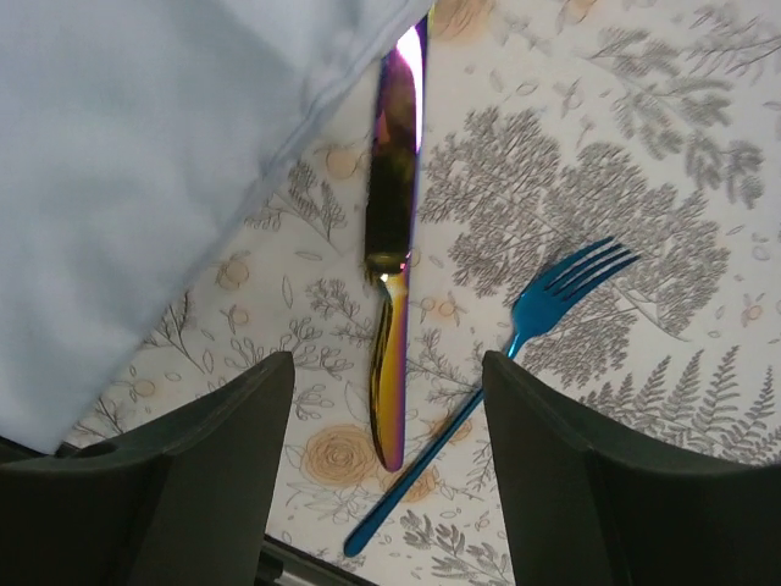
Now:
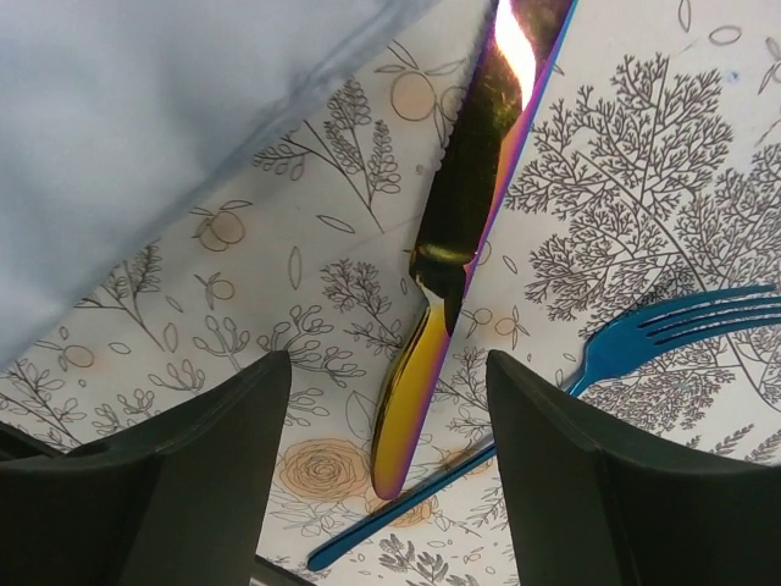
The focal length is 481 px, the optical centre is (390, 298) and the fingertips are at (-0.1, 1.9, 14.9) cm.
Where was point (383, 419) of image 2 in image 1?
[375, 402]
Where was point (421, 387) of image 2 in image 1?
[397, 369]
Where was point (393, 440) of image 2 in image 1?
[388, 419]
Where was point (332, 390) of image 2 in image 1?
[332, 383]
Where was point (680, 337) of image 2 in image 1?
[578, 291]
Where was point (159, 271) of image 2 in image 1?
[194, 312]
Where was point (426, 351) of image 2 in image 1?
[395, 338]
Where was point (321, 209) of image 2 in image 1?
[297, 247]
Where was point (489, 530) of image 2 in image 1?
[489, 492]
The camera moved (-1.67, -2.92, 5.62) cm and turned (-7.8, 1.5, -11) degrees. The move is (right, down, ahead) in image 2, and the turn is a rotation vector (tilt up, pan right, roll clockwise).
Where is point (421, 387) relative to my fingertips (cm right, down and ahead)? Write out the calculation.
Match in image 1: (397, 369)
Lens distortion: small
With the camera's turn undone = (397, 369) rotated by (7.8, -1.5, 11) degrees = (377, 302)
Disparity in y = 302 − 387 = -85 px
Pixels from centre = 302 − 298 = 4 px
Depth = (focal length × move down − pixels from centre × move ahead) / disparity = (481 × (-2.92) − 4 × 5.62) / (-85) = (-1404.52 − 22.48) / (-85) = -1427 / (-85) = 16.8 cm
Right of the camera = (x − centre x) × depth / focal length = (421 − 390) × 16.8 / 481 = 1.1 cm
Down from the camera = (y − centre y) × depth / focal length = (387 − 298) × 16.8 / 481 = 3.1 cm
From the fingertips = (right, down, depth) − fingertips = (1.1, 3.1, 16.8) − (-0.1, 1.9, 14.9) = (1.2, 1.2, 1.9) cm
Between the fingers? no
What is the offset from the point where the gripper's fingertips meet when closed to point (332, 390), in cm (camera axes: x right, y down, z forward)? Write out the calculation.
Match in image 1: (332, 383)
Lens distortion: small
With the camera's turn undone = (332, 383) rotated by (7.8, -1.5, 11) degrees = (311, 304)
Disparity in y = 304 − 390 = -86 px
Pixels from centre = 304 − 298 = 6 px
Depth = (focal length × move down − pixels from centre × move ahead) / disparity = (481 × (-2.92) − 6 × 5.62) / (-86) = (-1404.52 − 33.72) / (-86) = -1438.24 / (-86) = 16.7 cm
Right of the camera = (x − centre x) × depth / focal length = (332 − 390) × 16.7 / 481 = -2.0 cm
Down from the camera = (y − centre y) × depth / focal length = (390 − 298) × 16.7 / 481 = 3.2 cm
From the fingertips = (right, down, depth) − fingertips = (-2.0, 3.2, 16.7) − (-0.1, 1.9, 14.9) = (-1.9, 1.3, 1.8) cm
Between the fingers? no
